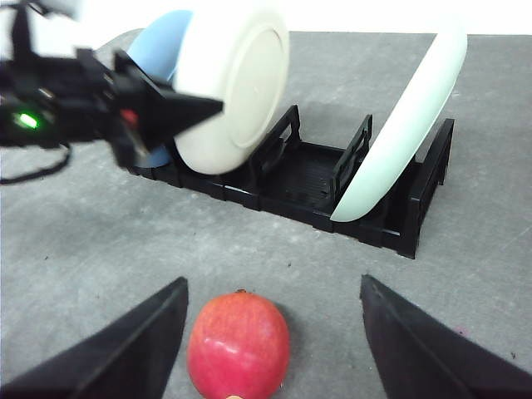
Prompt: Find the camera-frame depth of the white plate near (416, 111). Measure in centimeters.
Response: About 24.7 cm.

